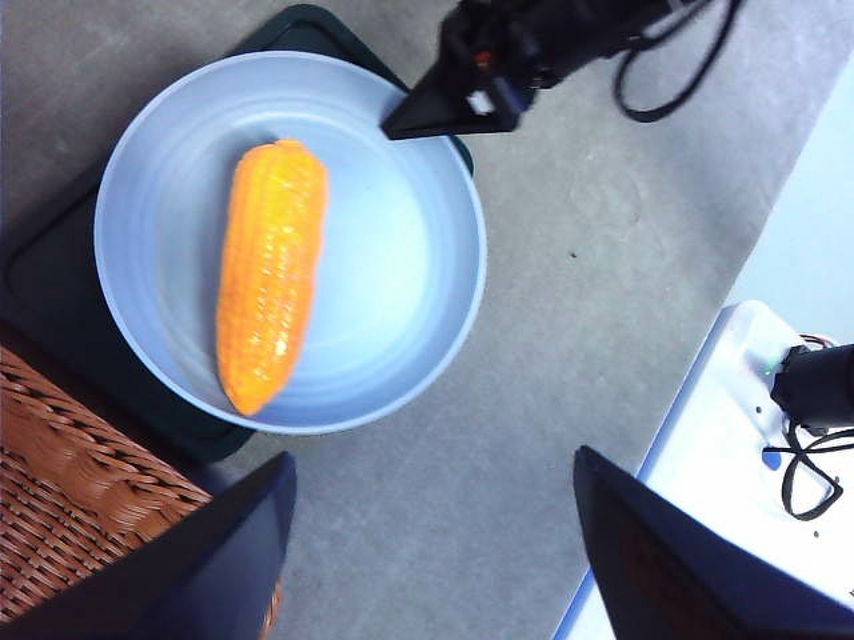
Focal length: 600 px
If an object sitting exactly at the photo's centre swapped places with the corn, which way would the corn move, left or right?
right
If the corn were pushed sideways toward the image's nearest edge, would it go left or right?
left
